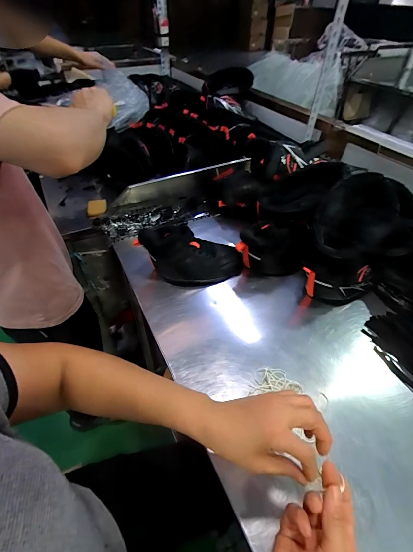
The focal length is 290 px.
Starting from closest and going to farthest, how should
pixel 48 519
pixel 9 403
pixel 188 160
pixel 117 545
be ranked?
pixel 48 519, pixel 9 403, pixel 117 545, pixel 188 160

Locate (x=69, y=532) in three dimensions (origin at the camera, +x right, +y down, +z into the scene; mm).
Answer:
(-117, 219, 249)

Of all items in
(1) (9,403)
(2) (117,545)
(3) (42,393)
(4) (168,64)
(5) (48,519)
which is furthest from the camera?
(4) (168,64)

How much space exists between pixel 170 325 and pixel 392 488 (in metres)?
0.413

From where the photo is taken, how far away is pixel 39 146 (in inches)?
13.85

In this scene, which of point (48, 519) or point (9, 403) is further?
point (9, 403)

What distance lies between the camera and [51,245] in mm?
603

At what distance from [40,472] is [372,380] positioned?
1.596 ft

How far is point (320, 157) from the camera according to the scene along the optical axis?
0.748 m

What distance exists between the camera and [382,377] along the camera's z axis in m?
0.495

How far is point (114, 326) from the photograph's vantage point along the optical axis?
3.487ft

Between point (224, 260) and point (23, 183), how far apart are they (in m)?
0.403

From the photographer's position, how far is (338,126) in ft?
2.975

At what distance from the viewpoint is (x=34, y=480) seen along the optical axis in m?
0.240

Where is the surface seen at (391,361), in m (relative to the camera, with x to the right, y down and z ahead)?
(0.330, 0.152, 0.522)

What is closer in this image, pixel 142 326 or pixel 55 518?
pixel 55 518

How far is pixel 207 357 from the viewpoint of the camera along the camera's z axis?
52.4cm

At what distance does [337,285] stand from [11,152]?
22.48 inches

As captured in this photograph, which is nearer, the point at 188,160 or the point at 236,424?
the point at 236,424

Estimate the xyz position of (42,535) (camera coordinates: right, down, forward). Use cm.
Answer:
(-12.7, 20.0, 22.5)

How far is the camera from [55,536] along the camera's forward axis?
0.765 feet

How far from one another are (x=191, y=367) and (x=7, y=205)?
1.405 ft

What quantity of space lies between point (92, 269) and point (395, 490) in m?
0.844
